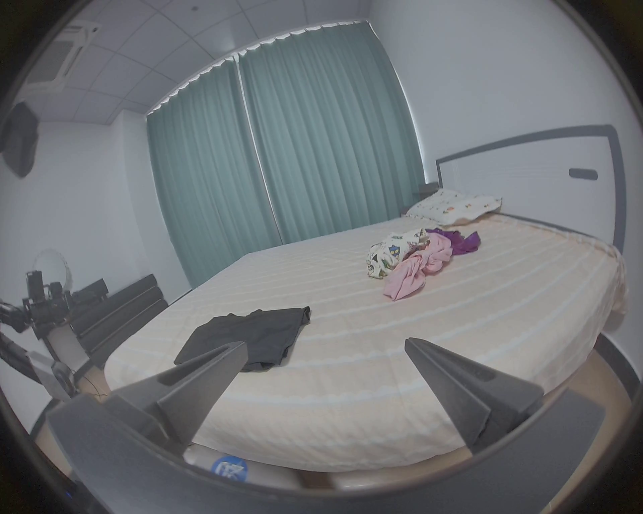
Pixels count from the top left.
For this photo, is the spot at pixel 390,291 or the spot at pixel 244,177 closer to the camera?
spot at pixel 390,291
camera to the spot at pixel 364,174 distance pls
(in metres) Leave out the unit.
1.68
Does the camera see the spot at pixel 327,216 from a shorter distance than the spot at pixel 296,276?
No
Not the pixel distance, the real one: how far is the spot at pixel 335,163 from the spot at pixel 249,185 in metres? Leave out the unit.
0.96
